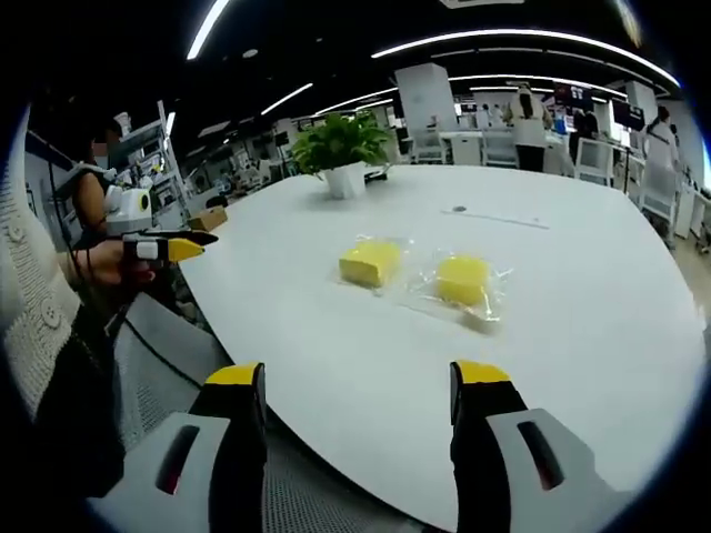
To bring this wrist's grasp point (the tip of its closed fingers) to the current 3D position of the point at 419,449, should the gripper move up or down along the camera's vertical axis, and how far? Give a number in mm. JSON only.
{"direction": "down", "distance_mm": 118}

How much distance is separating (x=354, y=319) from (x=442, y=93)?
5780 millimetres

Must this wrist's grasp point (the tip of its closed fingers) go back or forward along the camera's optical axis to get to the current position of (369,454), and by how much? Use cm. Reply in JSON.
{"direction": "forward", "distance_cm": 4.0}

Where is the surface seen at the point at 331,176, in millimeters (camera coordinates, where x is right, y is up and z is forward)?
(-94, 324, 832)

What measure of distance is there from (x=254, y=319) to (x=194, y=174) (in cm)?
619.3

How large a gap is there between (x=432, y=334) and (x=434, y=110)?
563.9 cm

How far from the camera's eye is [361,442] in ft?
0.593

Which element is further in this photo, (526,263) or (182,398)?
(526,263)

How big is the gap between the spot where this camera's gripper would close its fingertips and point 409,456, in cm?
13.2

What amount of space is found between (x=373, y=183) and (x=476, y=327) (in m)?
0.861

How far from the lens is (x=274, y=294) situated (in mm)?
438

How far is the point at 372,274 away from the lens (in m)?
0.383

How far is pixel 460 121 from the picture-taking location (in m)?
4.337

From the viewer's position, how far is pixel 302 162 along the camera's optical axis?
848 millimetres

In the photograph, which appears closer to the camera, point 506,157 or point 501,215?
point 501,215

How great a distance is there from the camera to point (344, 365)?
0.885 ft

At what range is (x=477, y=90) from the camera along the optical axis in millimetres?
4207

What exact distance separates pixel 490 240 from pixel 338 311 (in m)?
0.331

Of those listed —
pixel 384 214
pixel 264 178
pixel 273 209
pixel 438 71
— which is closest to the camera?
pixel 384 214

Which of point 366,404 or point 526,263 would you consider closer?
point 366,404

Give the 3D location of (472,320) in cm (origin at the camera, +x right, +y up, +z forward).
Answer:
(15.3, -7.7, 27.8)

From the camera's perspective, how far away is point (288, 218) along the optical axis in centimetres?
85.4

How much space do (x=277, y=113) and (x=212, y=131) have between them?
6.009 feet

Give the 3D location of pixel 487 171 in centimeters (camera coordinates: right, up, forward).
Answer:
(58.3, 40.9, 87.9)

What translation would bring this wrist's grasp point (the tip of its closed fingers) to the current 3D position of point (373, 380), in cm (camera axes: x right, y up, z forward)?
(0.8, -7.9, 11.6)

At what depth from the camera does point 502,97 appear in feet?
12.882

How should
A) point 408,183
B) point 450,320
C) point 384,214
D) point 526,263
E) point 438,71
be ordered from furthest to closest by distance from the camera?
1. point 438,71
2. point 408,183
3. point 384,214
4. point 526,263
5. point 450,320
